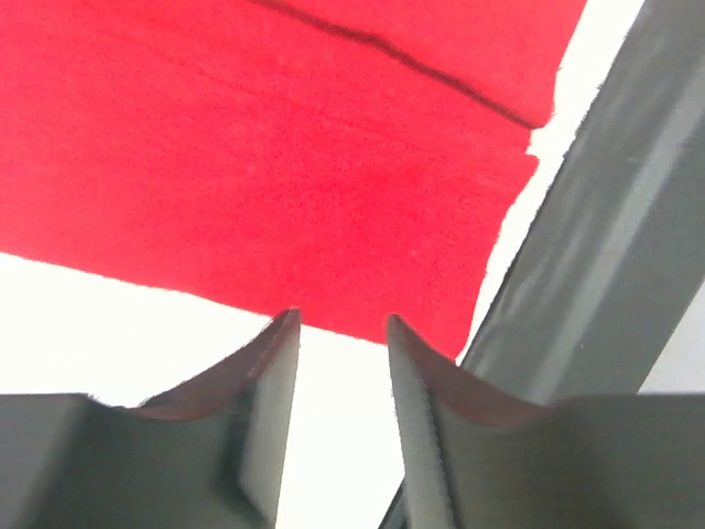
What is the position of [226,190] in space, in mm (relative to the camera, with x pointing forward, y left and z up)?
(189, 51, 34)

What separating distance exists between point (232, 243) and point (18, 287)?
9.6cm

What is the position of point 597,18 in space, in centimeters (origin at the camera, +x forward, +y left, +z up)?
(20.1, -11.9, 11.8)

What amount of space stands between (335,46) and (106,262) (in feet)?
0.451

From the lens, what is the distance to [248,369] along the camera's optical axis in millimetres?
92

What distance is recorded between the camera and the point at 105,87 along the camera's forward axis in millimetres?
170

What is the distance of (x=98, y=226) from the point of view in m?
0.186

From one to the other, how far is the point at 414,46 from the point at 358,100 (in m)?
0.034

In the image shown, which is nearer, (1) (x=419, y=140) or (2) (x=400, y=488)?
(2) (x=400, y=488)

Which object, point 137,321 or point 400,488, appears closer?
point 400,488

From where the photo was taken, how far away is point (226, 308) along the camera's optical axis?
209 mm

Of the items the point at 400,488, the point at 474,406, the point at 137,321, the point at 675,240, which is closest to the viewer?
the point at 474,406

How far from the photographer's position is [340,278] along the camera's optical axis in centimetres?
21.1

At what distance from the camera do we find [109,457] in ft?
0.113

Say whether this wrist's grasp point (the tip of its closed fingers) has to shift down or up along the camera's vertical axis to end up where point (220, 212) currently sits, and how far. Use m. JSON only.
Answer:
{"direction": "up", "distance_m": 0.043}

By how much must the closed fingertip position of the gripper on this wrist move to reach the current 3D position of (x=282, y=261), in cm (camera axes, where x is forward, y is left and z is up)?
(5.4, 2.7, 2.1)

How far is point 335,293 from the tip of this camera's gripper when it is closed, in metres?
0.064

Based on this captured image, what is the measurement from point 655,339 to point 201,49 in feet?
0.971

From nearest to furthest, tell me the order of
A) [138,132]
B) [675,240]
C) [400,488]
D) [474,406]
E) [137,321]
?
[474,406] < [400,488] < [138,132] < [137,321] < [675,240]

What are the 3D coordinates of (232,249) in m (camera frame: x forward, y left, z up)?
(0.197, 0.051, 0.009)

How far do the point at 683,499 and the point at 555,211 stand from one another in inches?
8.64

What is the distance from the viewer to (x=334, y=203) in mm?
199

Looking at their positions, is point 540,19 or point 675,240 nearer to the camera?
point 540,19

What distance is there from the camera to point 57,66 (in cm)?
16.6

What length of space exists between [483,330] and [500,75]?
12.9 cm

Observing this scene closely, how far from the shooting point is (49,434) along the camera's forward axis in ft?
0.105

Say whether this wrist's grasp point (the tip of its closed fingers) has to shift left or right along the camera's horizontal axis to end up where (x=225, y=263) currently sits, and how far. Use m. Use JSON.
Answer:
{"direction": "left", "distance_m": 0.053}
